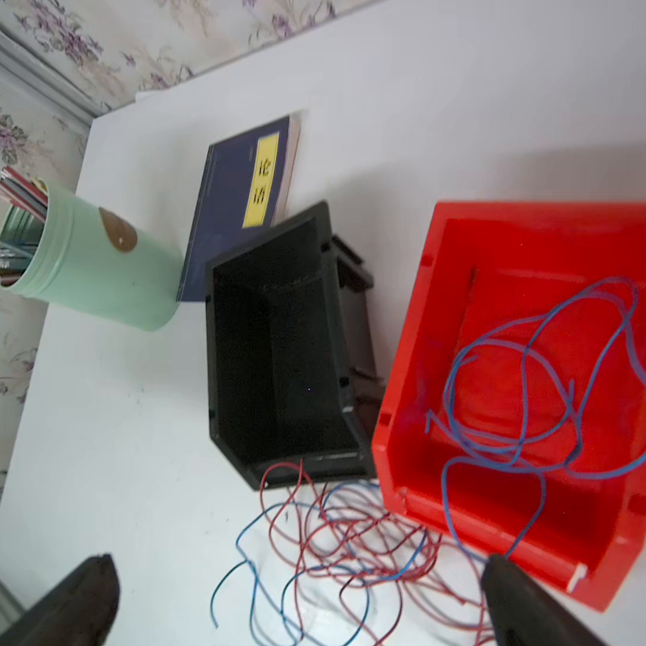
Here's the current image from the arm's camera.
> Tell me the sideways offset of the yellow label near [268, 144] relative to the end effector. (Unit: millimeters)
26 left
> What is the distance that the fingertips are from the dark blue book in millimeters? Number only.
403
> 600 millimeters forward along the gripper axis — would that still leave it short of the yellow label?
no
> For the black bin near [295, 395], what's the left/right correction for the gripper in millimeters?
3 right
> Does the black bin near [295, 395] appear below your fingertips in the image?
no
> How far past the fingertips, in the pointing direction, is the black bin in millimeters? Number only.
238
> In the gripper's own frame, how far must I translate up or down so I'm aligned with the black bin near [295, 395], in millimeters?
102 down
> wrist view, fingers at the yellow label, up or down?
up
